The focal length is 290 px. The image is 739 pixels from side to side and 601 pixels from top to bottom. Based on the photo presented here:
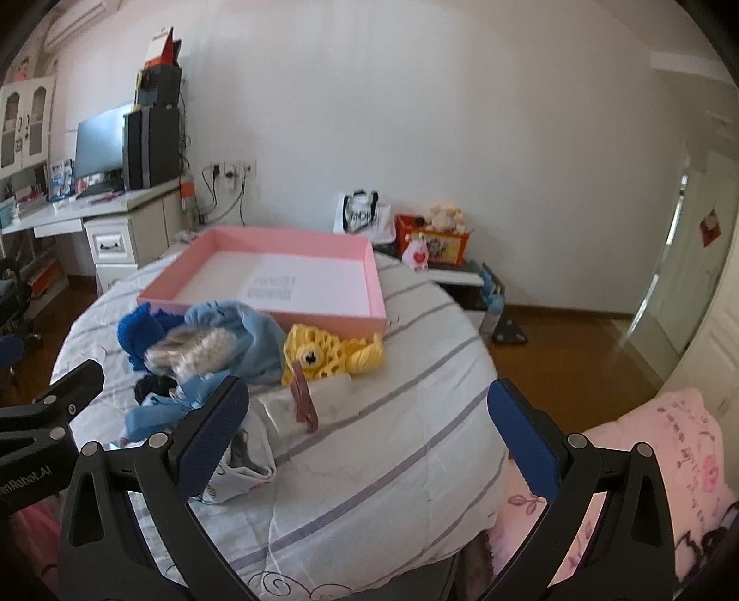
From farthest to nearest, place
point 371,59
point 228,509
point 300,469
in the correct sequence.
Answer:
point 371,59
point 300,469
point 228,509

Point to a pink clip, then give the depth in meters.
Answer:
(304, 399), 0.203 meters

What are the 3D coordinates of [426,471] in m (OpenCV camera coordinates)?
(0.046, 0.133, 0.188)

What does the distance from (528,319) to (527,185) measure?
3.193 ft

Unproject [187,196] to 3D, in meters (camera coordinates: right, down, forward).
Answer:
(-0.905, -0.517, 1.169)

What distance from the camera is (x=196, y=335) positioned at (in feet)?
0.719

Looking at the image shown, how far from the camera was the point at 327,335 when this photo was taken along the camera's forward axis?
25.6 cm

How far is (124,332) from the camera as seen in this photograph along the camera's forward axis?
18.3 centimetres

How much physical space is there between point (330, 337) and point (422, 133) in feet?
4.386

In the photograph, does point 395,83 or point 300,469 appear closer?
point 300,469

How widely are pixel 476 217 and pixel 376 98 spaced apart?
2.750 feet

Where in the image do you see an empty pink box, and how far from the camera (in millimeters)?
(323, 240), 480 millimeters

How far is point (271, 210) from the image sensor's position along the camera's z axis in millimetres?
1386

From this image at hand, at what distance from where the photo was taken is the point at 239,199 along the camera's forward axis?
4.370 ft

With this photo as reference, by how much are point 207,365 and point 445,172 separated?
144.9 centimetres

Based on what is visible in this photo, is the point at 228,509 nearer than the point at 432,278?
Yes

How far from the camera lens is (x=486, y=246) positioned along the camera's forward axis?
157.0cm

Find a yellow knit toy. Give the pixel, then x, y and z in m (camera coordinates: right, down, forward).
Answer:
(318, 354), at (-0.040, 0.047, 0.237)

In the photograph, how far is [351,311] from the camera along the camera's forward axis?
0.367 metres

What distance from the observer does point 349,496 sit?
16.4cm
